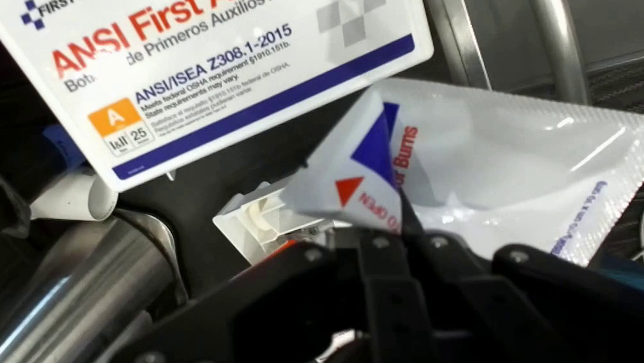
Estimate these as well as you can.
pixel x=446, y=107 camera range	15.8 cm
the packet seen at x=524, y=157 distance from lens	15.7 cm
pixel x=506, y=25 camera depth	36.1 cm
viewer distance to pixel x=207, y=221	53.3 cm
pixel x=177, y=305 to pixel x=207, y=221 straight line	13.9 cm
3D dist the packet seen at x=524, y=157 to pixel x=446, y=107	3.0 cm
